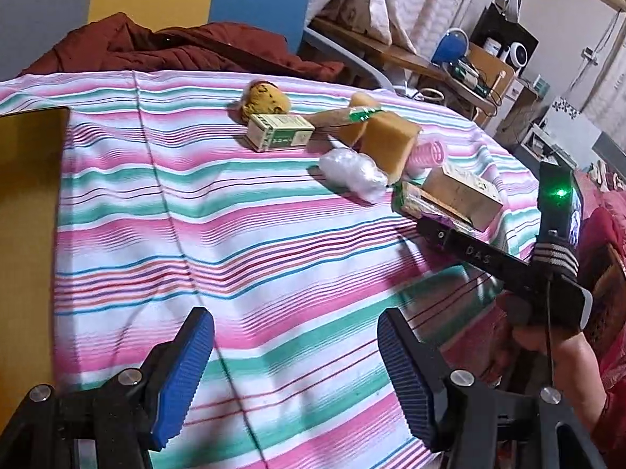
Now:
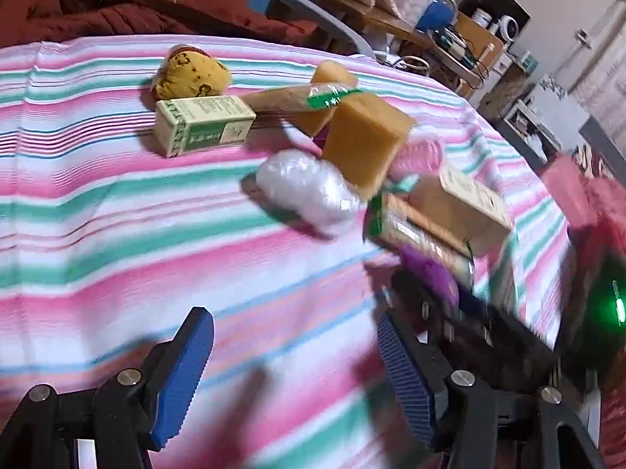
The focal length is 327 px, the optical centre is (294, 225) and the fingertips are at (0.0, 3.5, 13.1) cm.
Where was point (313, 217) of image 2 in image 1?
[357, 187]
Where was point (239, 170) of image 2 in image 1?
[305, 162]
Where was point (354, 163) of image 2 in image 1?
[381, 158]
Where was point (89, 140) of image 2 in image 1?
[199, 138]
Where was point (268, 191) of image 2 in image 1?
[326, 173]
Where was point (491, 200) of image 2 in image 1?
[484, 184]
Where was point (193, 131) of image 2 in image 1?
[276, 134]
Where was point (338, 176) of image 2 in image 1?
[372, 162]
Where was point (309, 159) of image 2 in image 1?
[352, 153]
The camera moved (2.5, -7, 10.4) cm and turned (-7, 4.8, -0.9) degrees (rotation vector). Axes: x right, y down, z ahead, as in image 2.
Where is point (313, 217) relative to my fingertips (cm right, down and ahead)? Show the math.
Match in image 1: (357, 187)
Lens distortion: small
Without the rotation = (357, 187) rotated by (7, -4.8, 0.9) degrees = (331, 147)
Disparity in y = 147 - 217 = -70 px
Pixels from centre = 147 - 225 = -78 px
Depth = (focal length * move down - pixels from centre * move ahead) / disparity = (327 * (-7) - (-78) * 10.4) / (-70) = (-2289 - (-811.2)) / (-70) = -1477.8 / (-70) = 21.1 cm
Right of the camera = (x - centre x) * depth / focal length = (313 - 294) * 21.1 / 327 = 1.2 cm
Down from the camera = (y - centre y) * depth / focal length = (217 - 225) * 21.1 / 327 = -0.5 cm
Offset = (right, down, depth) - fingertips = (1.2, -0.5, 21.1) - (0.0, 3.5, 13.1) = (1.2, -4.0, 8.0) cm
Would the fingertips close on that exact spot? no
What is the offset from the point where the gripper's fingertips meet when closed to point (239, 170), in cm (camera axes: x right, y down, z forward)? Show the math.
Match in image 1: (305, 162)
Lens distortion: small
Without the rotation = (305, 162) rotated by (7, -4.8, 0.9) degrees = (279, 119)
Disparity in y = 119 - 170 = -51 px
Pixels from centre = 119 - 225 = -106 px
Depth = (focal length * move down - pixels from centre * move ahead) / disparity = (327 * (-7) - (-106) * 10.4) / (-51) = (-2289 - (-1102.4)) / (-51) = -1186.6 / (-51) = 23.3 cm
Right of the camera = (x - centre x) * depth / focal length = (239 - 294) * 23.3 / 327 = -3.9 cm
Down from the camera = (y - centre y) * depth / focal length = (170 - 225) * 23.3 / 327 = -3.9 cm
Offset = (right, down, depth) - fingertips = (-3.9, -3.9, 23.3) - (0.0, 3.5, 13.1) = (-3.9, -7.4, 10.2) cm
Would the fingertips close on that exact spot? no
